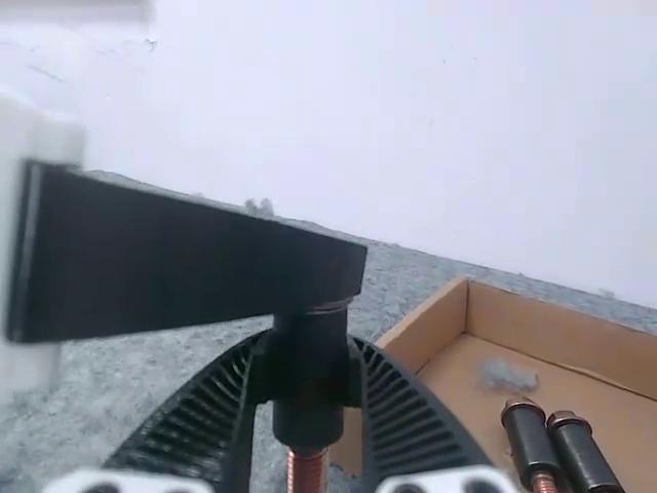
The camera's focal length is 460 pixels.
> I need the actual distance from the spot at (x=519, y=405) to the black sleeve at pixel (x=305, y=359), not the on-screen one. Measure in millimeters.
161
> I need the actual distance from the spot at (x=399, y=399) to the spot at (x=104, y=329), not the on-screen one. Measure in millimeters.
57
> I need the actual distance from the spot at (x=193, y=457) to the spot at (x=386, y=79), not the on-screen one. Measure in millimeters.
418
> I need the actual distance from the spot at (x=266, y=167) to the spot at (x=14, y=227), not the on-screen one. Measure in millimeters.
496
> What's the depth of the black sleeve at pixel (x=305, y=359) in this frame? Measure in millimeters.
108
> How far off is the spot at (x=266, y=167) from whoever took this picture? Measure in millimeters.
538
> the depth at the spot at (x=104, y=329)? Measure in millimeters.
62
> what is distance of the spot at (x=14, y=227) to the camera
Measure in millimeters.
54
